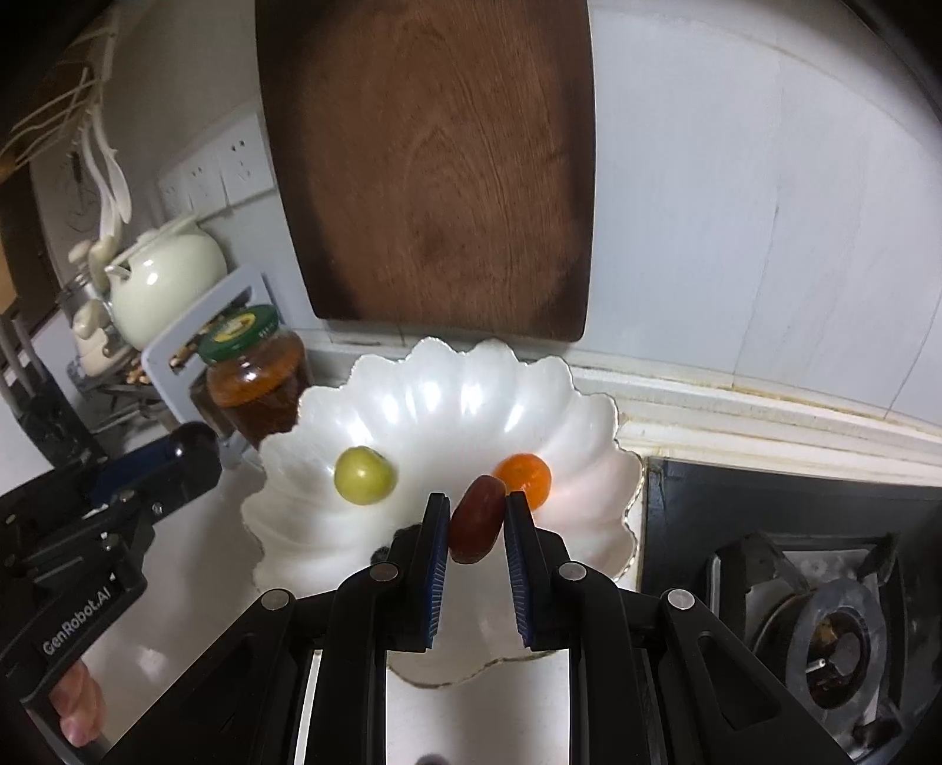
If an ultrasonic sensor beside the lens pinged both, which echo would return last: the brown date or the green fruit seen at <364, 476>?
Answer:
The green fruit.
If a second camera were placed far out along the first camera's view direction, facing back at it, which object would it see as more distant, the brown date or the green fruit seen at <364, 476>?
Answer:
The brown date.
